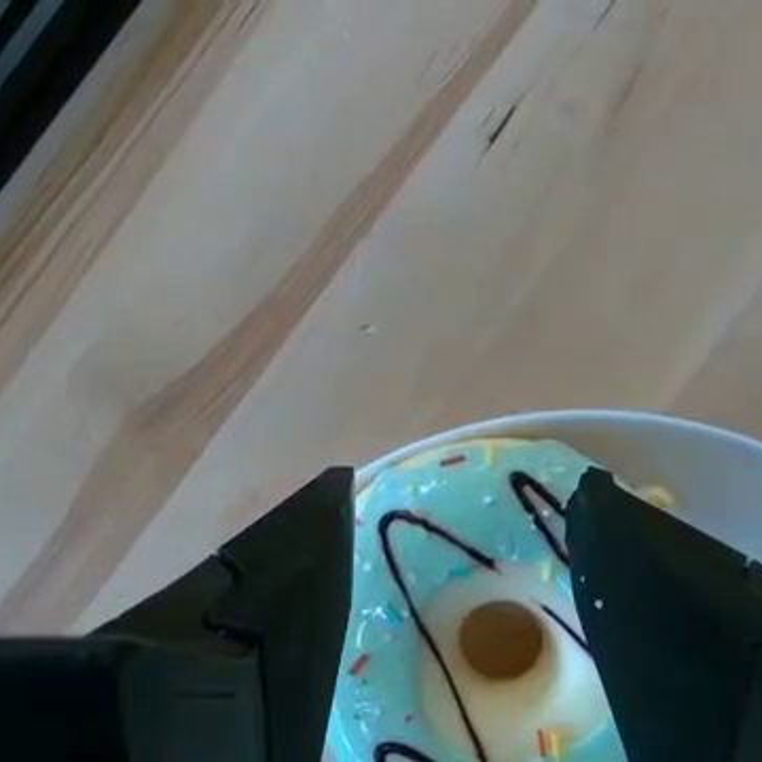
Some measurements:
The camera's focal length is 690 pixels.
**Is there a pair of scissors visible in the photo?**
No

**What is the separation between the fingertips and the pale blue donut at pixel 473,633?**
About 2.0 centimetres.

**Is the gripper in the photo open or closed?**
Open

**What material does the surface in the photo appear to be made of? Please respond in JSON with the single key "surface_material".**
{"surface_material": "wood"}

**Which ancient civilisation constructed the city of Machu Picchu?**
The Inca civilisation

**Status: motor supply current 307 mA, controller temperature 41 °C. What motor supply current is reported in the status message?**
307 mA

